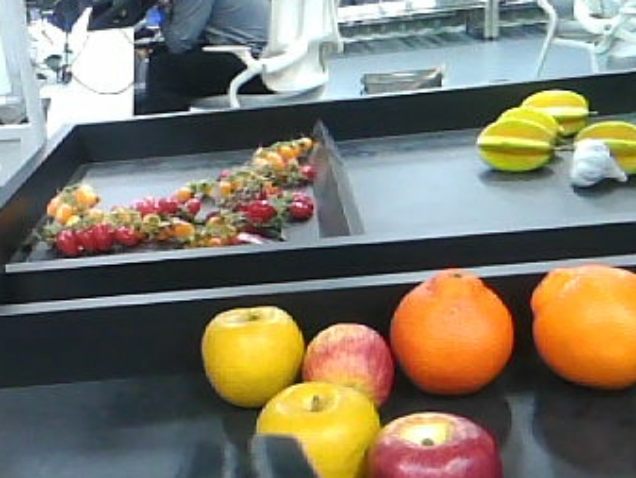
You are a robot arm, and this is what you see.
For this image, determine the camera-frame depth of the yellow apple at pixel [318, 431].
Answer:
About 58 cm.
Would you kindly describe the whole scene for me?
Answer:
Dark trays hold an assortment of produce, with apples and large orange citrus fruits in front and clusters of small red and orange fruits, yellow-green ribbed fruits and a white bulb further back. Behind the trays is a room with pale chairs, a white desk and a person who is partly visible.
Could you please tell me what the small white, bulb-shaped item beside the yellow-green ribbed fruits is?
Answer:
It appears to be a bulb of garlic.
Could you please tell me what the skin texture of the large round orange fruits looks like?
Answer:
Finely dimpled and slightly glossy
